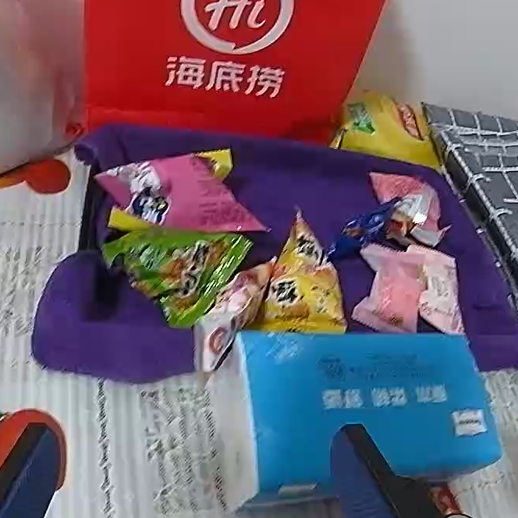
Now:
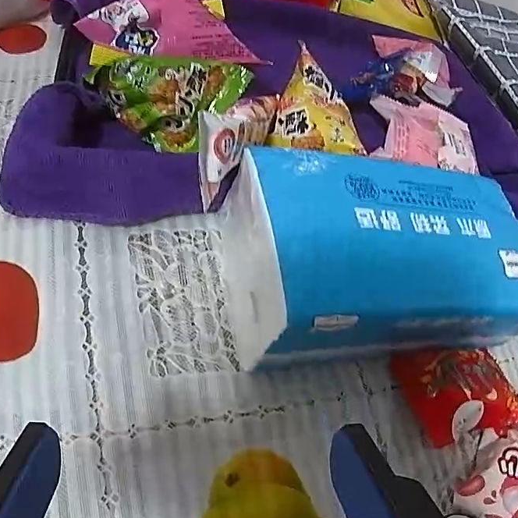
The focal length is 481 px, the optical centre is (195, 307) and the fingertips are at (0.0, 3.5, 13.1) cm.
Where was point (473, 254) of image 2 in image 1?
[427, 419]
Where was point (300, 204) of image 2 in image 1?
[277, 389]
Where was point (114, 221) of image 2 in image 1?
[128, 380]
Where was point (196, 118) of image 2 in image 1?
[200, 289]
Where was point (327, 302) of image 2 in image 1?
[291, 473]
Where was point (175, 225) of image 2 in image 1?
[179, 382]
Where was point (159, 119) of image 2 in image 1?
[168, 290]
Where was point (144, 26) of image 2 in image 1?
[157, 193]
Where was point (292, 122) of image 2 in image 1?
[284, 290]
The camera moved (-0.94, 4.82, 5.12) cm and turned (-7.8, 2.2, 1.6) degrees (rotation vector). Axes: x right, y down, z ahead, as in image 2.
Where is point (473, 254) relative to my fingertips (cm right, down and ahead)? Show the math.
In image 1: (427, 419)
Lens distortion: too large to triangulate
Depth ~ 18.9 cm
Right of the camera ~ 12.5 cm
Down from the camera ~ -2.4 cm
Offset = (right, down, depth) - fingertips = (12.5, -2.4, 18.9) - (0.0, 3.5, 13.1) = (12.5, -5.9, 5.8) cm
Between the fingers? no
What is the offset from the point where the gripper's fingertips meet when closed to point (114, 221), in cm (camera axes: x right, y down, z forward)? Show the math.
In image 1: (128, 380)
Lens distortion: small
Corrected for the turn = (128, 380) rotated by (7.8, -2.2, -1.6) degrees = (111, 316)
Shift in y = 316 - 221 = 95 px
Pixels from centre = 316 - 307 = 9 px
Depth = (focal length * move down - pixels from centre * move ahead) / shift = (481 * 4.82 - 9 * 5.12) / 95 = (2318.42 - 46.08) / 95 = 2272.34 / 95 = 23.9 cm
Right of the camera = (x - centre x) * depth / focal length = (114 - 195) * 23.9 / 481 = -4.0 cm
Down from the camera = (y - centre y) * depth / focal length = (221 - 307) * 23.9 / 481 = -4.3 cm
Offset = (right, down, depth) - fingertips = (-4.0, -4.3, 23.9) - (0.0, 3.5, 13.1) = (-4.0, -7.8, 10.8) cm
Between the fingers? no
